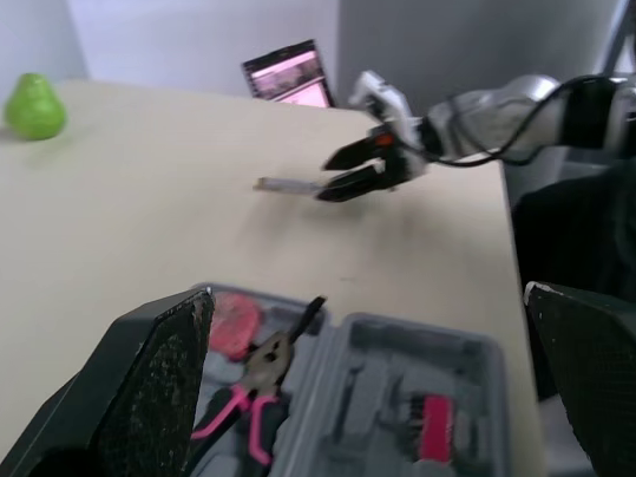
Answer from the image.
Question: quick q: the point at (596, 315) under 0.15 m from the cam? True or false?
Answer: true

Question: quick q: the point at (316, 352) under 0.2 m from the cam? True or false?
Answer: false

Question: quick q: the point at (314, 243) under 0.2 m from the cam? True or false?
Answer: false

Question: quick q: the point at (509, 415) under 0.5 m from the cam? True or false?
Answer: true

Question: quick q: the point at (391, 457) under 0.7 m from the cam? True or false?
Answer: true

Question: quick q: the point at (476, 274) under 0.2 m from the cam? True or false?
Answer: false

